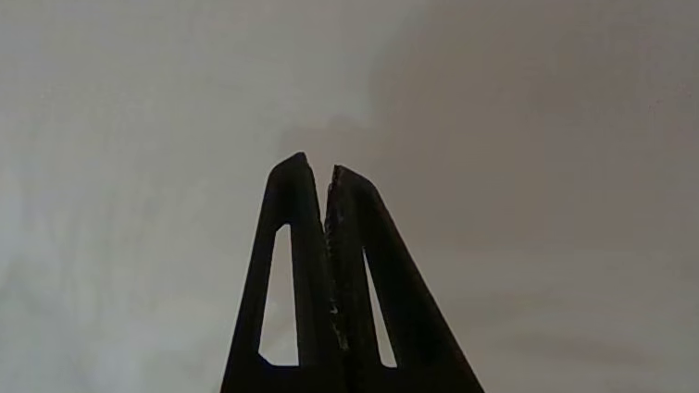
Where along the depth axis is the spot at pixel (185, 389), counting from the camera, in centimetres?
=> 24.2 centimetres.
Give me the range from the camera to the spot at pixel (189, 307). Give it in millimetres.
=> 248 millimetres.
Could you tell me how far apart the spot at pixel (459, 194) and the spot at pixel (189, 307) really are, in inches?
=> 4.7 inches.
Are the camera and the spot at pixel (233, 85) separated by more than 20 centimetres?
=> Yep.
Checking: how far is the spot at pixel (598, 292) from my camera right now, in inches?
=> 8.5 inches.
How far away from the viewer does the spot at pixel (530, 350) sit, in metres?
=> 0.218 metres.
